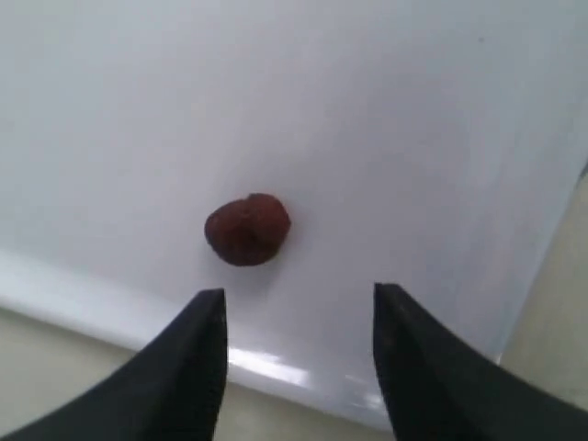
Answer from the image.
if the hand moves 0.07m straight ahead, does it still fall short of the white tray at column 413, row 138
True or false?
False

How far above or below the gripper's pointing line does the white tray at column 413, row 138 sit in the in-hand camera? I need it in m. Tell me briefly.
Roughly 0.038m up.

To center the gripper on the white tray at column 413, row 138, go left or right? Tell me briefly.
Right, no doubt.

